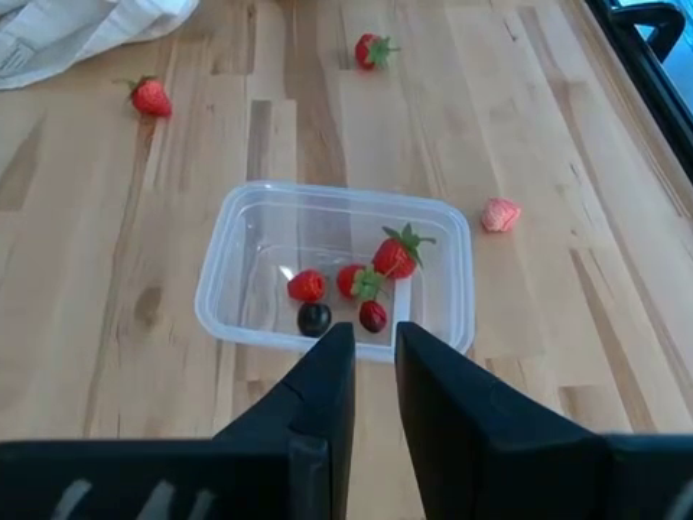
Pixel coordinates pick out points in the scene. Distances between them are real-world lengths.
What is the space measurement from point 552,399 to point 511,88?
0.326 metres

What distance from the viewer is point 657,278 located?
1.240ft

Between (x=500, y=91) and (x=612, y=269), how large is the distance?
0.220 metres

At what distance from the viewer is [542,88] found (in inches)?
19.50

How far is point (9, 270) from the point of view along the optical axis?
0.341 metres

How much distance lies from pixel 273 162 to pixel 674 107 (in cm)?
40.0

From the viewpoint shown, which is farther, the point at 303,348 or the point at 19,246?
the point at 19,246

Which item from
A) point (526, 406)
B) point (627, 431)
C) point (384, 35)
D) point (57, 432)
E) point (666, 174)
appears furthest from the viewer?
point (384, 35)

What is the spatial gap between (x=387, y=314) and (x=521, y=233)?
0.141 metres

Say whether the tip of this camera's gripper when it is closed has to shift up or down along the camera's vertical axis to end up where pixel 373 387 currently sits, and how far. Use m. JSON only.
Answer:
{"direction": "down", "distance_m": 0.066}

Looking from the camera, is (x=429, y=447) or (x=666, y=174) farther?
(x=666, y=174)

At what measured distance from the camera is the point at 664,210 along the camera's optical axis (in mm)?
416

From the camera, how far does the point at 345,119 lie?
45.1 cm

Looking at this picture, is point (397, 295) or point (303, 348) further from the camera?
point (397, 295)

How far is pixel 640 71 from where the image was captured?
1.659ft

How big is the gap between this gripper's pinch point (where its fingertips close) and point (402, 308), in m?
0.240

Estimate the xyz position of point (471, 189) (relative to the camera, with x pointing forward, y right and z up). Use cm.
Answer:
(41.4, 11.0, 6.1)

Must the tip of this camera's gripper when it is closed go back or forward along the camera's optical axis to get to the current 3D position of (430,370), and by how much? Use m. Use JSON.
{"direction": "back", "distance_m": 0.031}

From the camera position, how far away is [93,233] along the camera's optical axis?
363 millimetres

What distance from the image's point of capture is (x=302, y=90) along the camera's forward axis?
1.540 ft

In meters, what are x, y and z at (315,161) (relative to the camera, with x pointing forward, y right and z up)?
(0.420, -0.028, 0.089)

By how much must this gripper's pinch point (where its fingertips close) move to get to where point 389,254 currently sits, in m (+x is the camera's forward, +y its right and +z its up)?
(0.231, 0.023, 0.023)

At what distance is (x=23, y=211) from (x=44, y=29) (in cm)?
18.8

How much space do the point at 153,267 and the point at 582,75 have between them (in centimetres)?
48.0

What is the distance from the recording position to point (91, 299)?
0.333m

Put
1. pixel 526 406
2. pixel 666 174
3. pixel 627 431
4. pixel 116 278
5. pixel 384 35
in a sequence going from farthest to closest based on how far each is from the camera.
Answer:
1. pixel 384 35
2. pixel 666 174
3. pixel 116 278
4. pixel 627 431
5. pixel 526 406

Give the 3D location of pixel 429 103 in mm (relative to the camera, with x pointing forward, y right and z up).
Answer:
(472, 83, 157)
